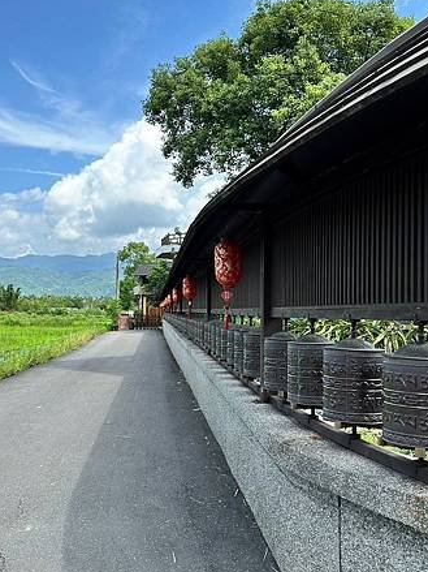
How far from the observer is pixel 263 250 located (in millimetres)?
5342

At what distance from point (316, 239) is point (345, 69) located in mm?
15699

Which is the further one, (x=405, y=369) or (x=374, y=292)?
(x=374, y=292)

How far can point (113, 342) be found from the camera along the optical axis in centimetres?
2720

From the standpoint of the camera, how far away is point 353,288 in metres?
3.49

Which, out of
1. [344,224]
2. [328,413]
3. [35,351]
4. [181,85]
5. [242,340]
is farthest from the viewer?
[181,85]

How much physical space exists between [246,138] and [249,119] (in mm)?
536

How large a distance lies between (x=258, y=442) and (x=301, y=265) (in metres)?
1.26

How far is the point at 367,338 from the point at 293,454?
615cm

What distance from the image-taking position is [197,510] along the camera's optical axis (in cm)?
435

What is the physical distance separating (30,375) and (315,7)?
13.0 meters

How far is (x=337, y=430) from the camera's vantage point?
3231mm

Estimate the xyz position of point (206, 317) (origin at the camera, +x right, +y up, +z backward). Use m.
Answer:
(-0.16, -0.64, -12.83)

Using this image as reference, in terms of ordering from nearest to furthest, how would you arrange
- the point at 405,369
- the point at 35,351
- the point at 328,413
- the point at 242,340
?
the point at 405,369 → the point at 328,413 → the point at 242,340 → the point at 35,351

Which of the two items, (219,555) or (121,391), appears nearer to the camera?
(219,555)

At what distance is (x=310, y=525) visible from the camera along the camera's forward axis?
9.41 ft

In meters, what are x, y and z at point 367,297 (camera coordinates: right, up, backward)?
(0.80, -0.06, -3.30)

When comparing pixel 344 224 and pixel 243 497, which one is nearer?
pixel 344 224

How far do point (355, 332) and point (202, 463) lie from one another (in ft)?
9.26

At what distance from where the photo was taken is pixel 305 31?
710 inches

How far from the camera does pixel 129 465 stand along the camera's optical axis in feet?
18.4

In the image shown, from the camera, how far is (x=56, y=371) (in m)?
14.5

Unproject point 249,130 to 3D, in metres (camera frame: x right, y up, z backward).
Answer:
(0.97, 4.31, -17.61)
